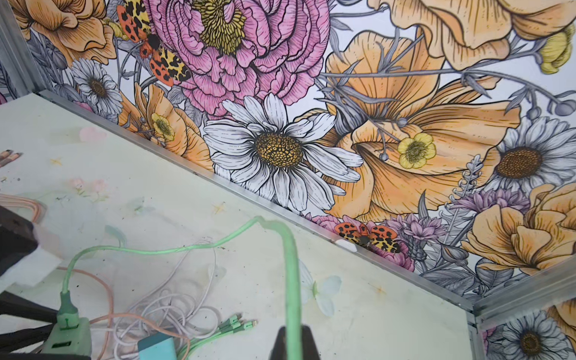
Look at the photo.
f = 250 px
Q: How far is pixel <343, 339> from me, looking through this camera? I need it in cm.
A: 42.6cm
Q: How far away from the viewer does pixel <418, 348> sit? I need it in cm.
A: 44.7cm
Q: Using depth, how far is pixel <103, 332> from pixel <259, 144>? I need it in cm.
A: 38.2cm
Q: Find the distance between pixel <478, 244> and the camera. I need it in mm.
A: 476mm
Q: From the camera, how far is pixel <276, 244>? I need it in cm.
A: 52.0cm
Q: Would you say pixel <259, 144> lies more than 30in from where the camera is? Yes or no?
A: No
